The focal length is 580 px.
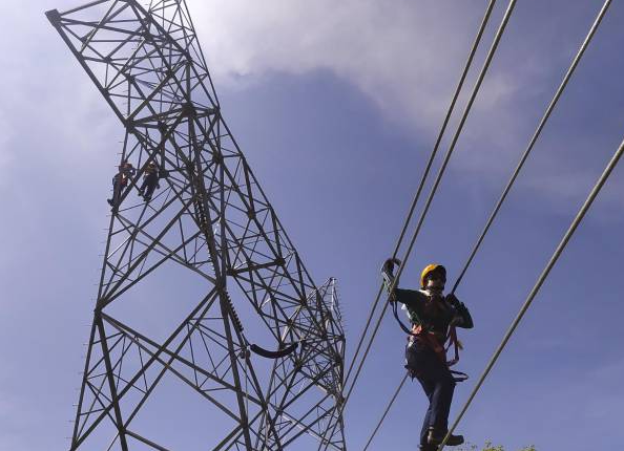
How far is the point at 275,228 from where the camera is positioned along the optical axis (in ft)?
35.5

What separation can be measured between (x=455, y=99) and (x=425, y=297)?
6.49 feet

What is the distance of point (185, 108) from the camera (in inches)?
373

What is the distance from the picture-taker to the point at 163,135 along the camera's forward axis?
31.0 ft

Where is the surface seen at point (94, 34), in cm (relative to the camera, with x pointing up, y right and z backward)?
(316, -360, -958)

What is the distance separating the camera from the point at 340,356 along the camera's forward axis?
12.2 metres

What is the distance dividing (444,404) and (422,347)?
513 mm

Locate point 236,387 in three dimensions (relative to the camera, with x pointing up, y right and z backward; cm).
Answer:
(-206, -95, -729)

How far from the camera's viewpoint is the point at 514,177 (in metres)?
3.70

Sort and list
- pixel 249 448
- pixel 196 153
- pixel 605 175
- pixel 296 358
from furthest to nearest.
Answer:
pixel 296 358 > pixel 196 153 > pixel 249 448 > pixel 605 175

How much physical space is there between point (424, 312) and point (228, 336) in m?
3.27

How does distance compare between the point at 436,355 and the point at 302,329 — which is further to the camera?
the point at 302,329

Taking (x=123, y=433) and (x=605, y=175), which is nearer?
(x=605, y=175)

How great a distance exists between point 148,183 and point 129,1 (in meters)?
3.10

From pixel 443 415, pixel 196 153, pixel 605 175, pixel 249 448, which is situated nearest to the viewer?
pixel 605 175

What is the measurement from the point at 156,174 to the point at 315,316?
432cm

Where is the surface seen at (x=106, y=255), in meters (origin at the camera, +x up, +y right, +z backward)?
(-0.46, -3.14, -8.84)

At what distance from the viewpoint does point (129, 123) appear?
9.54m

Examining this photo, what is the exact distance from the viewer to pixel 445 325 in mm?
5137

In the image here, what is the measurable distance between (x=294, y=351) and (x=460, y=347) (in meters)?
6.34

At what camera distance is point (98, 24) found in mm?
9597

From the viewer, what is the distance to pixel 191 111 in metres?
9.43

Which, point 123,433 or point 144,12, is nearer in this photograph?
point 123,433
